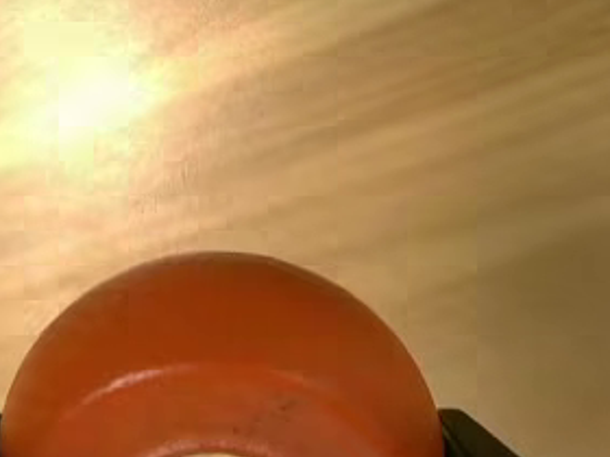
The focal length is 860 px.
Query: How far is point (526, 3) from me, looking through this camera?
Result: 8.2 inches
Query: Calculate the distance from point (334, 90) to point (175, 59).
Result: 1.6 inches
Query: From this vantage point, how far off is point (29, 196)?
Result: 8.9 inches
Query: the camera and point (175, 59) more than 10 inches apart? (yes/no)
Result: no
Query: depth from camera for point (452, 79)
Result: 8.5 inches
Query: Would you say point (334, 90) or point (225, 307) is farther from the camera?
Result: point (334, 90)
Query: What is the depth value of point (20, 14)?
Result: 7.9 inches
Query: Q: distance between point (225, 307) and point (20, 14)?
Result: 6.0 inches
